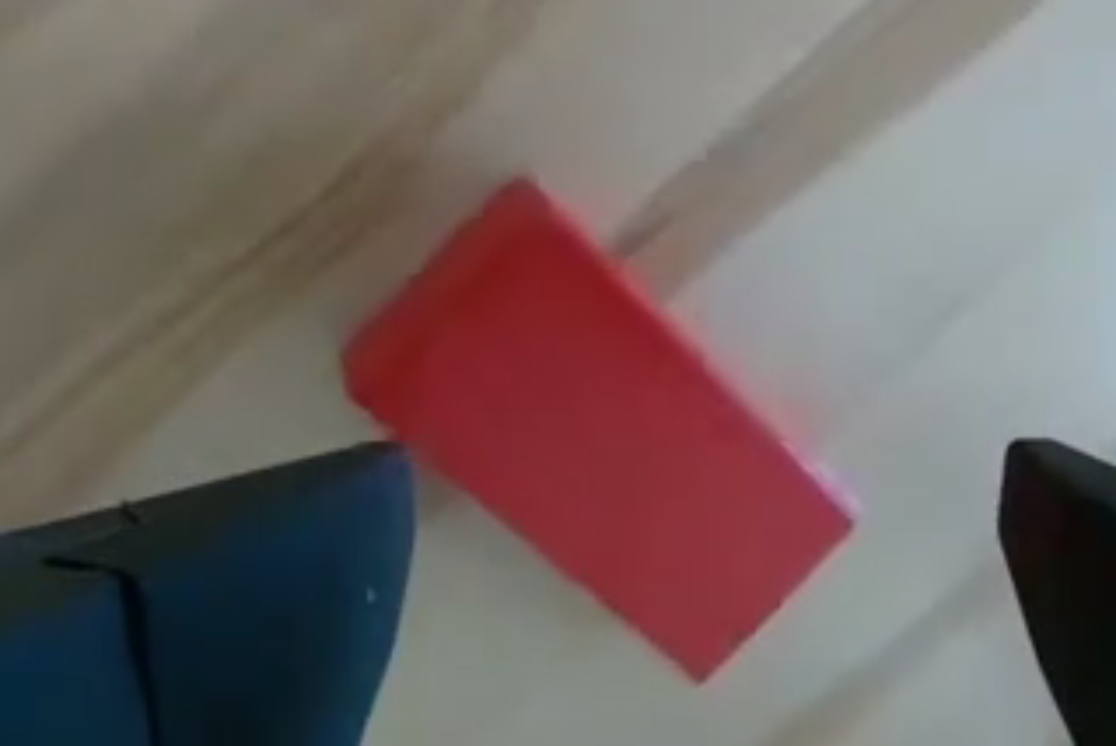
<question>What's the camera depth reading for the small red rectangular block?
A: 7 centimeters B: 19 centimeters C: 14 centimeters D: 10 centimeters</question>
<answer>C</answer>
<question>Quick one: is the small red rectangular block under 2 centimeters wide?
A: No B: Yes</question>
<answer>A</answer>
